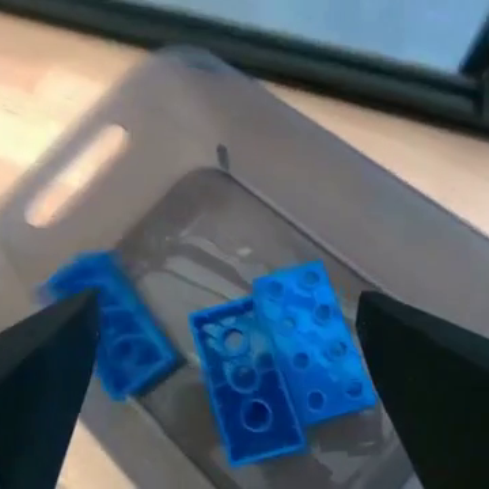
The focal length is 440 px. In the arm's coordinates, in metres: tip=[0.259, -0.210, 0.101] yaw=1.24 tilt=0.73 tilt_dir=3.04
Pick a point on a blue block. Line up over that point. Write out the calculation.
Blue block: pixel (258, 421)
Spot straight below the gripper: (246, 346)
Error right in the picture ≈ 0.003 m
Error up in the picture ≈ -0.027 m
Picture right, in the arm's axes = (cos(yaw), sin(yaw)) = (cos(1.24), sin(1.24)) = (0.325, 0.946)
Picture up, in the arm's axes = (-sin(yaw), cos(yaw)) = (-0.946, 0.325)
Move = error right × picture right + error up × picture up = 0.003 × (0.325, 0.946) + (-0.027) × (-0.946, 0.325) = (0.027, -0.006) m
New position = tip + move = (0.259, -0.210) + (0.027, -0.006) = (0.286, -0.216) m
Distance to move = √(0.027² + (-0.006)²) = 0.028 m
Lined up to begin with (within 0.02 m)? 0.028 ≥ 0.02, so no
